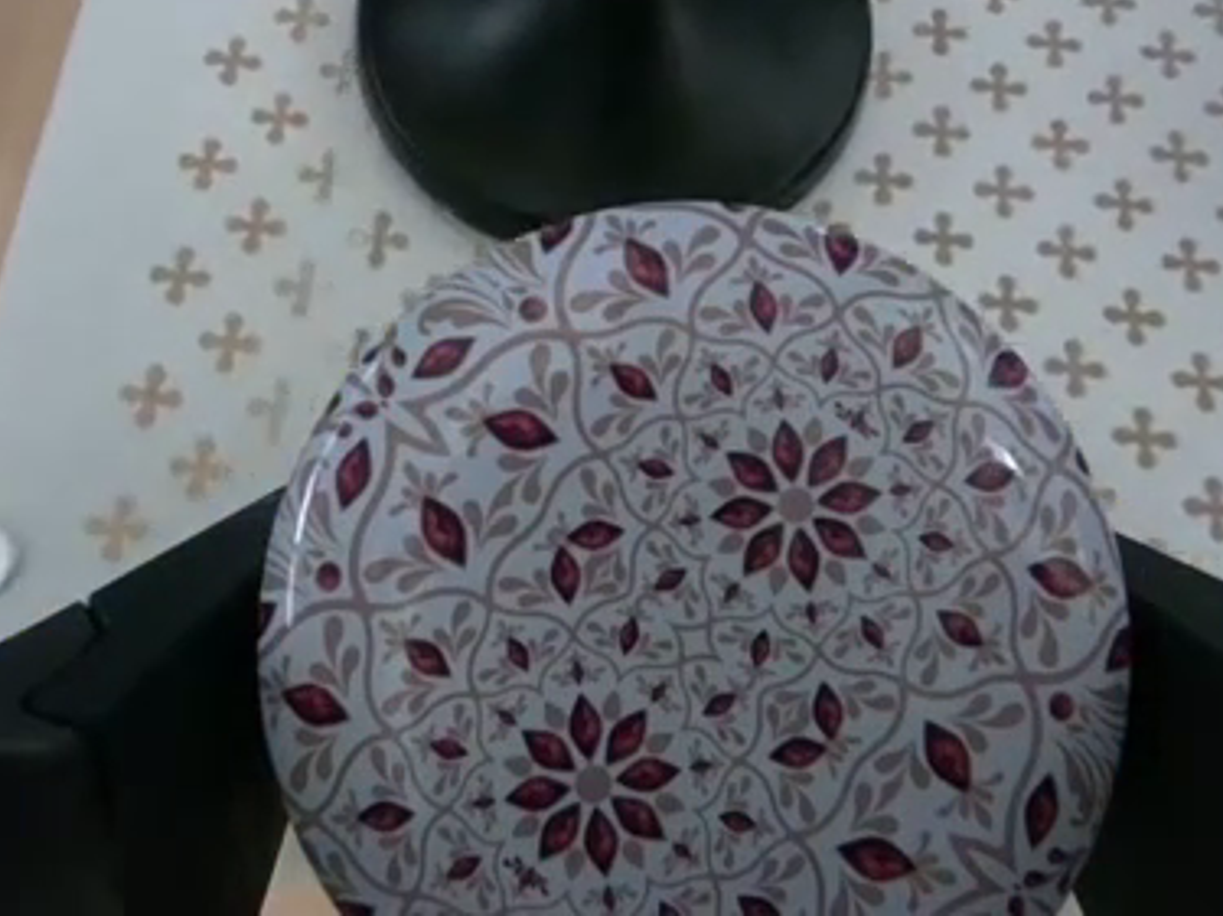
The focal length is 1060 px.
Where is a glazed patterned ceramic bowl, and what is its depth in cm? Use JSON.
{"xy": [696, 607], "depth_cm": 7.1}
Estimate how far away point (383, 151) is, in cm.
14.2
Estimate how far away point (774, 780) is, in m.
0.070
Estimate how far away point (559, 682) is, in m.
0.071
